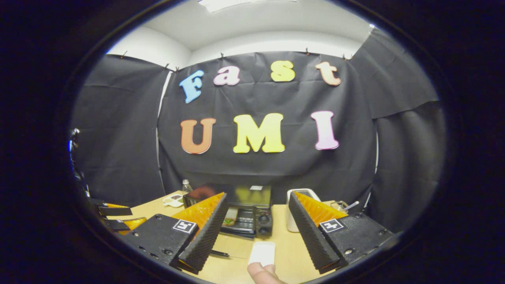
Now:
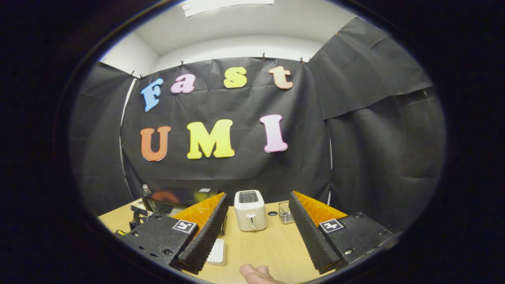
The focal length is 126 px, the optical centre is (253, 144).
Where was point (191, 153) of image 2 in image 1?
[238, 147]
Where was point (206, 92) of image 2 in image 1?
[253, 85]
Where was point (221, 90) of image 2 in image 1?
[268, 84]
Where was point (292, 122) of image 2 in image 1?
[343, 120]
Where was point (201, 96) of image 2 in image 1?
[247, 88]
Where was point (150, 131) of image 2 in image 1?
[192, 122]
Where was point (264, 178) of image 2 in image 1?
[311, 176]
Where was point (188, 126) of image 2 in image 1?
[235, 119]
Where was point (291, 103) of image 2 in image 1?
[341, 100]
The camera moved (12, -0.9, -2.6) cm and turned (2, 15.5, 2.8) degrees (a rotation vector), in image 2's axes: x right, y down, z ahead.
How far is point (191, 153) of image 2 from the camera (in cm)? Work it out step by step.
Match in image 1: (238, 147)
Lens distortion: too large to triangulate
Estimated depth: about 83.9 cm
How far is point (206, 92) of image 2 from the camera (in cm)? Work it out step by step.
Match in image 1: (253, 85)
Lens distortion: too large to triangulate
Estimated depth: about 88.1 cm
